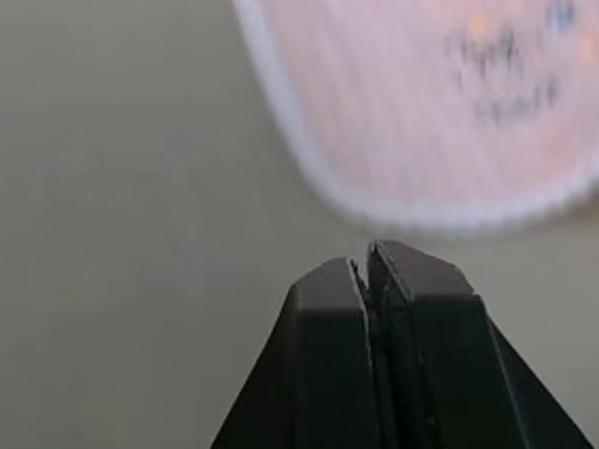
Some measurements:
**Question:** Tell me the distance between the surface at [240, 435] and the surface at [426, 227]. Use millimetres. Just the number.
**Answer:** 216

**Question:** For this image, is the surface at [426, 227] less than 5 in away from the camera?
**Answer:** No

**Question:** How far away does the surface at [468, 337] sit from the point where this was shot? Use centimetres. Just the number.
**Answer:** 7

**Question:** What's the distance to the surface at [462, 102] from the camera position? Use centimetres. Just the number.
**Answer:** 32

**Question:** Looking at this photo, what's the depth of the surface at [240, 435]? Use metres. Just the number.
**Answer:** 0.07

